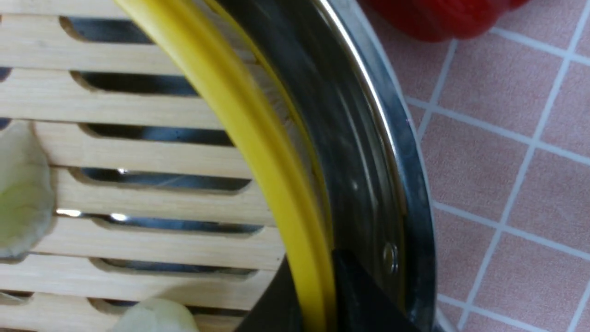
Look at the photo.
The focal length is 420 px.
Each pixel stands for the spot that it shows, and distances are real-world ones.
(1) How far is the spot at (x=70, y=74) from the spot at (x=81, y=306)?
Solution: 87mm
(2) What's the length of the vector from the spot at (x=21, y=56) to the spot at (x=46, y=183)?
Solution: 43mm
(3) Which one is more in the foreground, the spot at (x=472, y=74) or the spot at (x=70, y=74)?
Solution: the spot at (x=70, y=74)
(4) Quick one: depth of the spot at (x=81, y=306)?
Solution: 160mm
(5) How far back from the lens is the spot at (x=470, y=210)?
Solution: 181mm
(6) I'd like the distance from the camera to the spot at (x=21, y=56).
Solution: 136mm
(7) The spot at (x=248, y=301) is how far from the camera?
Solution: 149mm
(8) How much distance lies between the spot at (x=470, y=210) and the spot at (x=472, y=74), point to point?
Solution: 58mm
